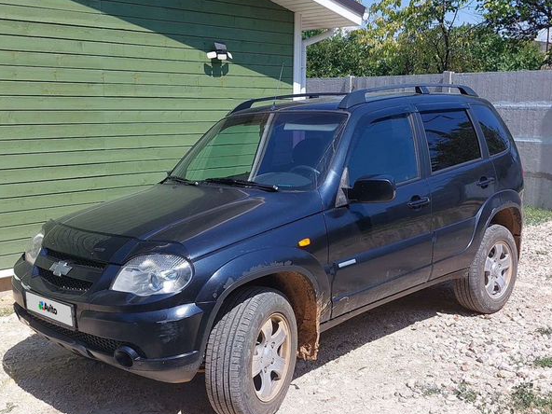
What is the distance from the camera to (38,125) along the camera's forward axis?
20.5ft

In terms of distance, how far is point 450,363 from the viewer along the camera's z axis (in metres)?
4.59

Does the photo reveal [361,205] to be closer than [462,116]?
Yes

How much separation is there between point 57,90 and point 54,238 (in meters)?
2.83

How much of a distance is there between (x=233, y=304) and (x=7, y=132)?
3.66 m

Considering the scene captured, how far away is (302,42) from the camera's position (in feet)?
28.1

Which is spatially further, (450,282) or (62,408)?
(450,282)

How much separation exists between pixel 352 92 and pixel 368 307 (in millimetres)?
1558

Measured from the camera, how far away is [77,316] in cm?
352

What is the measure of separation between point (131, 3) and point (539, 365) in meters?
5.35

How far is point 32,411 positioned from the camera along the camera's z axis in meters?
3.99

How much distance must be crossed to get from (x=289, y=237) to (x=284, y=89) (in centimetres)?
496

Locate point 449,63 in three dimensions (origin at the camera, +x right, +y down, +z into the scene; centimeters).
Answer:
(559, -461, 2002)

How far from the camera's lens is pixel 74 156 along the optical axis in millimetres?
6539

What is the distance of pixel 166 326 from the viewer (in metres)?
3.30

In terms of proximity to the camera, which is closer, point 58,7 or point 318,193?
point 318,193

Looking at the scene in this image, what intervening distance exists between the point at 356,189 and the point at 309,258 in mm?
600

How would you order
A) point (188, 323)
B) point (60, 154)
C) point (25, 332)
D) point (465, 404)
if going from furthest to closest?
point (60, 154), point (25, 332), point (465, 404), point (188, 323)

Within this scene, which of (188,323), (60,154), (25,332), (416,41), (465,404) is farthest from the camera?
(416,41)

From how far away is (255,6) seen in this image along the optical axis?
309 inches

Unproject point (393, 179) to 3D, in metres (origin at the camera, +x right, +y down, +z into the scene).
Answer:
(0.83, -0.20, 4.42)

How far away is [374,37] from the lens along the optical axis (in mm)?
20571

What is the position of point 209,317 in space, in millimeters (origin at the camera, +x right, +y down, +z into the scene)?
(-362, 600, 3393)
